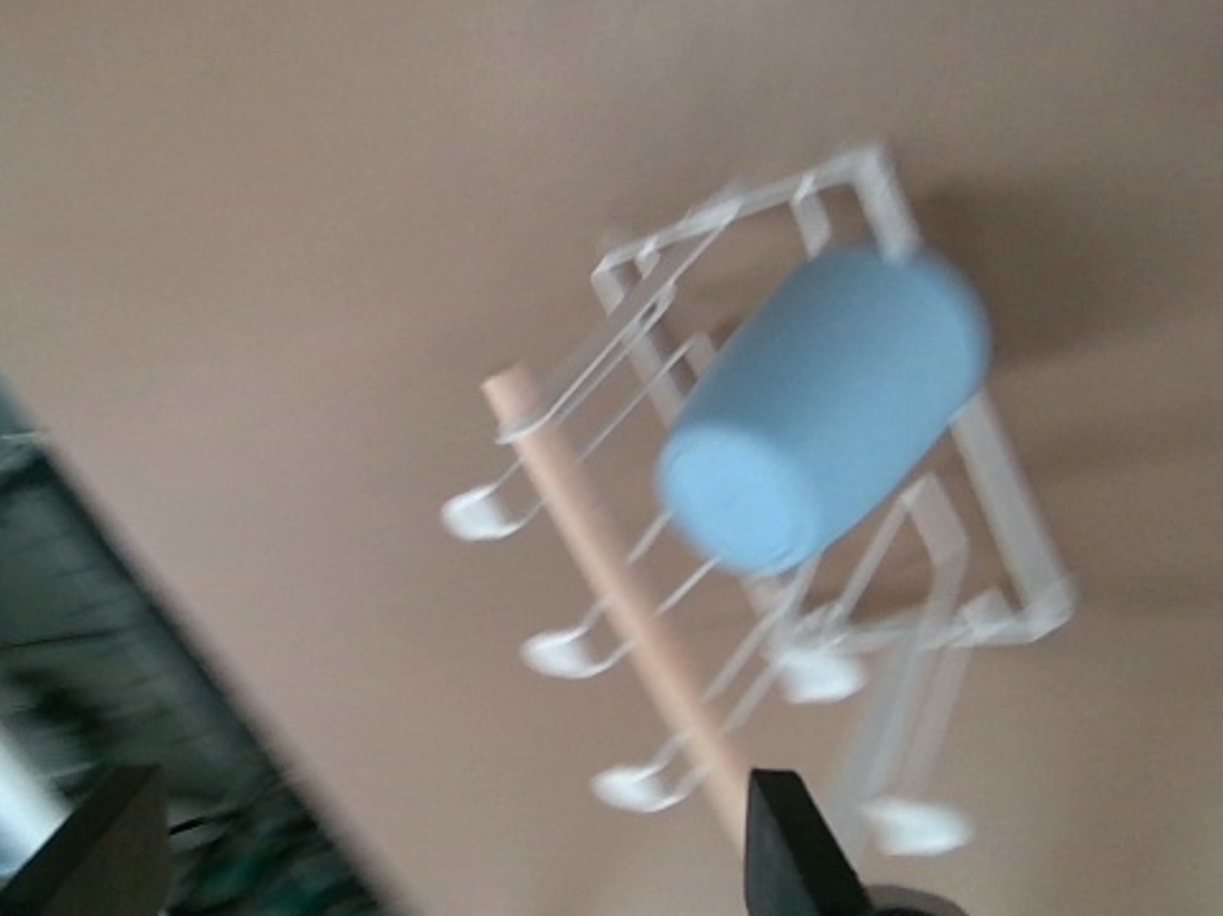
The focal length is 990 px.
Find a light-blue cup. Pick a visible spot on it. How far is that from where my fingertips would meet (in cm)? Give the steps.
Where the fingertips would meet: pixel (456, 826), depth ≈ 16.4 cm
Light-blue cup: pixel (828, 407), depth ≈ 28.1 cm
Forward = object depth − fingertip depth = 28.1 − 16.4 = 11.7 cm
Right of the fingertips ≈ 9.9 cm
Down from the fingertips ≈ -7.6 cm
Distance = √(forward² + right² + down²) = √(11.7² + 9.9² + (-7.6)²) = 17.1 cm
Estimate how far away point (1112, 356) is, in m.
0.364
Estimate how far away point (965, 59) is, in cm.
33.6
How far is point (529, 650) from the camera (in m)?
0.657
